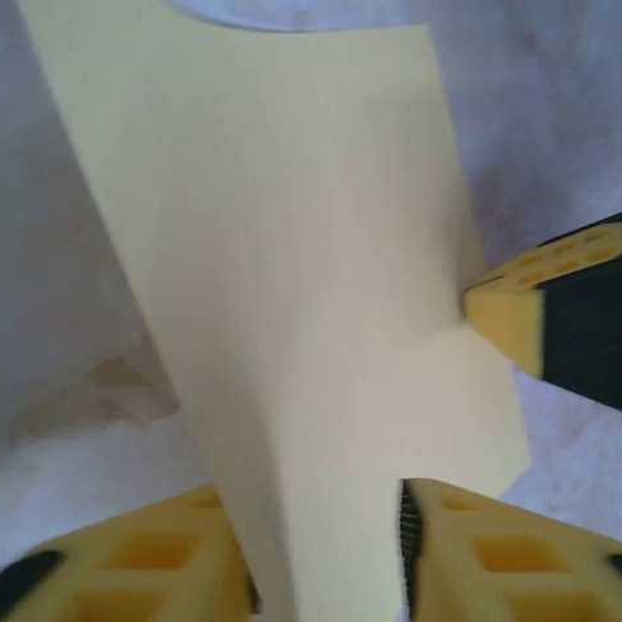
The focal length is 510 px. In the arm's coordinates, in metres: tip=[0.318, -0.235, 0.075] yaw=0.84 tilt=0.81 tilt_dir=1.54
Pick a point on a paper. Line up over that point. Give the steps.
Paper: pixel (298, 258)
Spot straight below the gripper: (203, 445)
Offset right in the image ≈ 0.031 m
Offset up in the image ≈ 0.053 m
Image right, in the arm's axes = (cos(yaw), sin(yaw)) = (cos(0.84), sin(0.84)) = (0.667, 0.745)
Image up, in the arm's axes = (-sin(yaw), cos(yaw)) = (-0.745, 0.667)
Move = offset right × image right + offset up × image up = 0.031 × (0.667, 0.745) + 0.053 × (-0.745, 0.667) = (-0.019, 0.058) m
Goal = tip + move = (0.318, -0.235) + (-0.019, 0.058) = (0.299, -0.177) m
Distance to move = √((-0.019)² + 0.058²) = 0.061 m
Lined up before the move (within 0.02 m)? 0.061 ≥ 0.02, so no
